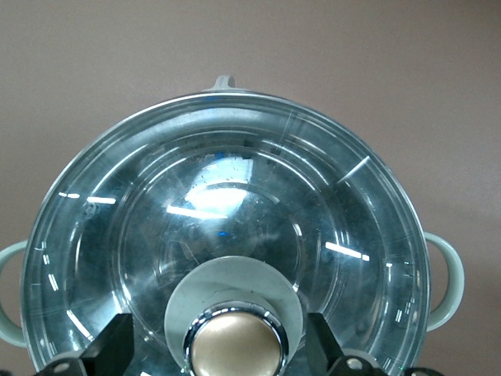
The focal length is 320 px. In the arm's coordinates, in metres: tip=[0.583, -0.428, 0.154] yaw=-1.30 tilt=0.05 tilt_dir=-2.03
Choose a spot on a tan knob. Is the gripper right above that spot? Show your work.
Tan knob: at (236, 348)
Going straight down, the gripper lands at: (219, 322)
Gap right in the picture ≈ 0.008 m
Gap up in the picture ≈ 0.004 m
Picture right, in the arm's axes = (cos(yaw), sin(yaw)) = (cos(-1.30), sin(-1.30)) = (0.267, -0.964)
Picture up, in the arm's axes = (-sin(yaw), cos(yaw)) = (0.964, 0.267)
Move = gap right · picture right + gap up · picture up = 0.008 · (0.267, -0.964) + 0.004 · (0.964, 0.267) = (0.006, -0.007) m
New position = tip + move = (0.583, -0.428) + (0.006, -0.007) = (0.589, -0.435) m
Length of the move = √(0.006² + (-0.007)²) = 0.009 m
Lined up (within 0.02 m)? 0.009 < 0.02, so yes
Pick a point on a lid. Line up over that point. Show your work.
Lid: at (207, 176)
Going straight down, the gripper lands at: (219, 322)
Gap right in the picture ≈ -0.008 m
Gap up in the picture ≈ 0.072 m
Picture right, in the arm's axes = (cos(yaw), sin(yaw)) = (cos(-1.30), sin(-1.30)) = (0.267, -0.964)
Picture up, in the arm's axes = (-sin(yaw), cos(yaw)) = (0.964, 0.267)
Move = gap right · picture right + gap up · picture up = -0.008 · (0.267, -0.964) + 0.072 · (0.964, 0.267) = (0.067, 0.027) m
New position = tip + move = (0.583, -0.428) + (0.067, 0.027) = (0.650, -0.401) m
Length of the move = √(0.067² + 0.027²) = 0.072 m
Lined up before the move (within 0.02 m)? 0.072 ≥ 0.02, so no
